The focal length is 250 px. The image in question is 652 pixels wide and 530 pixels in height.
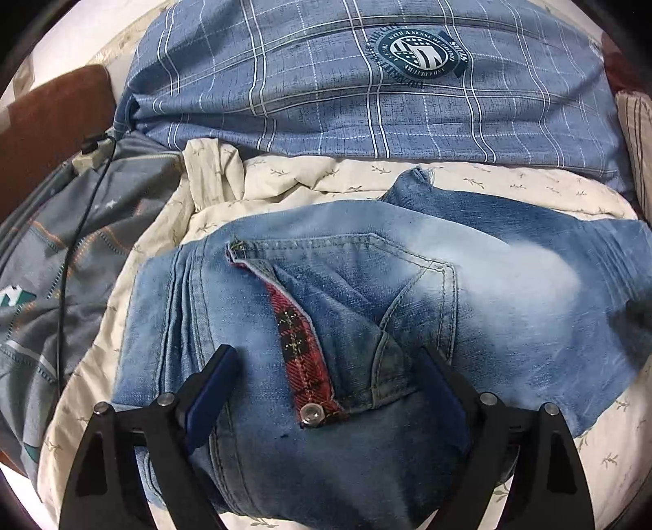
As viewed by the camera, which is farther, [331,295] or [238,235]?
[238,235]

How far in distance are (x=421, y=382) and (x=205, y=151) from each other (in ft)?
1.042

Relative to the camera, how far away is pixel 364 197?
0.255 m

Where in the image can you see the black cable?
(69,253)

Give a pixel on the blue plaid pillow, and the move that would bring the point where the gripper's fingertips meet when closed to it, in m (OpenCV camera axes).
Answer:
(326, 82), offset (0.002, -0.285, 0.113)

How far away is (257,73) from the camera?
0.259 metres

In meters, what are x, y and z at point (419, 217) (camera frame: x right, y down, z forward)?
(0.067, -0.045, 0.164)

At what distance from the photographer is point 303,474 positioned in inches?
2.94

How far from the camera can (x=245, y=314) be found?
4.70 inches

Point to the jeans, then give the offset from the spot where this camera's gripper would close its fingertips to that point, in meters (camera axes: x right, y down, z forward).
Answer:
[358,326], offset (0.016, -0.013, -0.013)

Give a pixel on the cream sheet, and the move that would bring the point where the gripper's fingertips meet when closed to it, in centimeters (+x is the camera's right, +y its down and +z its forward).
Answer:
[285, 183], offset (-4.6, -14.6, 14.0)

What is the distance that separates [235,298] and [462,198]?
0.186 m

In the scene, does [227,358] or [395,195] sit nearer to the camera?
[227,358]

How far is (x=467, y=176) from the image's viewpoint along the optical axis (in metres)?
0.249

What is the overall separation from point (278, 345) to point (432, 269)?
0.099 metres

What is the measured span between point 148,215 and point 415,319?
0.300 m

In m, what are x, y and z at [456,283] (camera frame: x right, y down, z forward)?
(0.078, 0.002, 0.134)

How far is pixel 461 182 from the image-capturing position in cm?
24.4

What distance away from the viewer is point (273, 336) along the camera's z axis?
0.111 m

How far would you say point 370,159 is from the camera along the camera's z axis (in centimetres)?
29.0

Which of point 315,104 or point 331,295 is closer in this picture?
point 331,295
